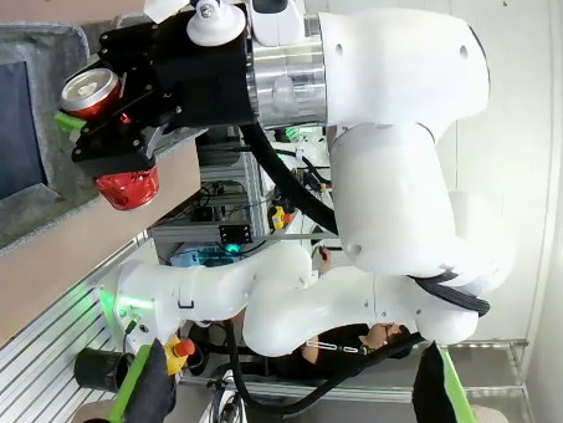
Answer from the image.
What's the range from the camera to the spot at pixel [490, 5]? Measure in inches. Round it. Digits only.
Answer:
97
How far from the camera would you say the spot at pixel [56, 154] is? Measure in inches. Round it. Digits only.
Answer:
21
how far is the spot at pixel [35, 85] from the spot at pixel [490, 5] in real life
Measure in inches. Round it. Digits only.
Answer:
110
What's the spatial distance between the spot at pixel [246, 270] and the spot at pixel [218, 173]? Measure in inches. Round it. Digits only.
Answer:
39
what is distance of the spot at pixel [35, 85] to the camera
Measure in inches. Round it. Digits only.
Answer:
20
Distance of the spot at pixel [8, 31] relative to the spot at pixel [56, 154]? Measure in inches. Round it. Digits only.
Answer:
8
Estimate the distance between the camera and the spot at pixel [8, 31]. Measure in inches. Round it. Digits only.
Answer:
16
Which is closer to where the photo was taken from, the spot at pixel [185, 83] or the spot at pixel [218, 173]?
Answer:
spot at pixel [185, 83]
